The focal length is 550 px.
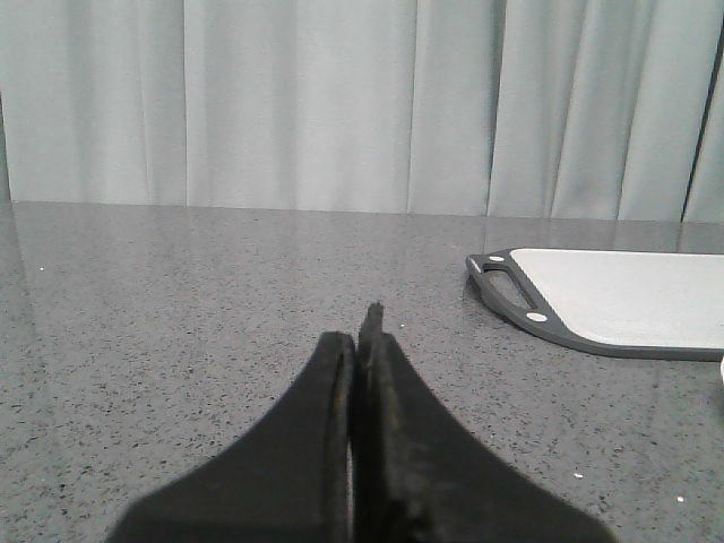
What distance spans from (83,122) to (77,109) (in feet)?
0.06

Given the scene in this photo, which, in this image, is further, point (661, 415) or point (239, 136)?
point (239, 136)

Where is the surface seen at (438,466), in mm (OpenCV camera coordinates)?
(9, 28, 70)

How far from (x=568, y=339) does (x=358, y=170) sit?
44.8cm

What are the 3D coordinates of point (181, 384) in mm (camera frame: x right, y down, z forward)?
(-110, 83, 338)

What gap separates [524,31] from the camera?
0.72m

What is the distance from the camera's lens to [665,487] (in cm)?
26.1

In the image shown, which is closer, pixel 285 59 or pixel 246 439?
pixel 246 439

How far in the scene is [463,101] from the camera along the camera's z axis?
753 mm

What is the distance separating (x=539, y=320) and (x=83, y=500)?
1.048 feet

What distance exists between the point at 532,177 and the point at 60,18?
2.162 feet

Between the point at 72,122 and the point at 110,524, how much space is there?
0.66 m

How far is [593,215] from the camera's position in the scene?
81.0 cm

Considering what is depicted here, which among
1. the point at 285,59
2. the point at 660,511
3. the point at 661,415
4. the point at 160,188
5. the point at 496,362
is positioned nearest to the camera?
the point at 660,511

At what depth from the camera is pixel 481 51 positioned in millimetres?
736

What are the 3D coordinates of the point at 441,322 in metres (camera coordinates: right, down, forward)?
(0.062, 0.060, 0.434)

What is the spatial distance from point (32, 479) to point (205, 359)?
0.13 metres

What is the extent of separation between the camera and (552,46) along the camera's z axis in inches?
28.86

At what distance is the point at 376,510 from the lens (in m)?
0.07

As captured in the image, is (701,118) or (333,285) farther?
(701,118)

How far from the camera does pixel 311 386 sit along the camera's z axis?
9.6 cm

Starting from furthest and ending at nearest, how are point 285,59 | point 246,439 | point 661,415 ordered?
point 285,59
point 661,415
point 246,439

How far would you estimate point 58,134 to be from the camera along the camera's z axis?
0.76 meters
